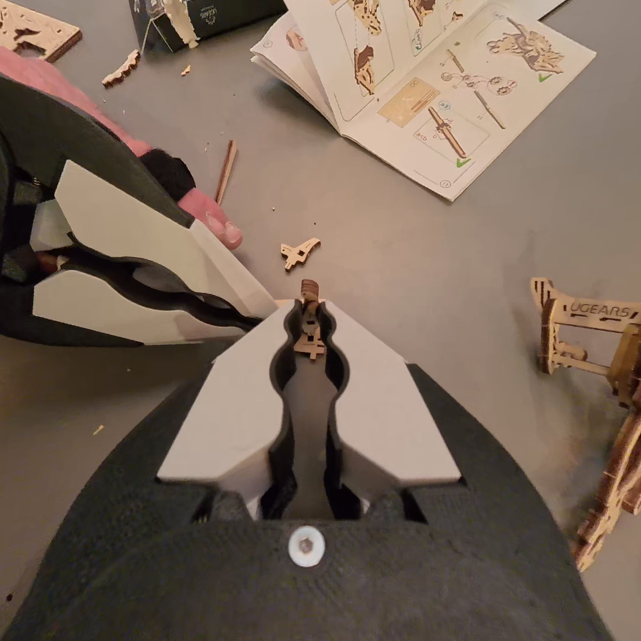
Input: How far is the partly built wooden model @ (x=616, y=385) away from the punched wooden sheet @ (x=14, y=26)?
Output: 50.3 centimeters
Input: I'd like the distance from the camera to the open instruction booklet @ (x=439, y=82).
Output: 22.0 centimeters
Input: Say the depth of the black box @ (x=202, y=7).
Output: 23.9 centimeters
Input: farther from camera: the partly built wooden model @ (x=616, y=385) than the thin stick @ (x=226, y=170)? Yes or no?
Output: no
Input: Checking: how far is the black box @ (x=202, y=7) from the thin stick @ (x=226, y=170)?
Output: 14.5 centimeters
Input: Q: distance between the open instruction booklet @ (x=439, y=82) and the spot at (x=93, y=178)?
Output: 22.8 centimeters
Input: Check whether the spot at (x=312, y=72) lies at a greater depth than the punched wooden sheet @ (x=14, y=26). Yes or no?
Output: no
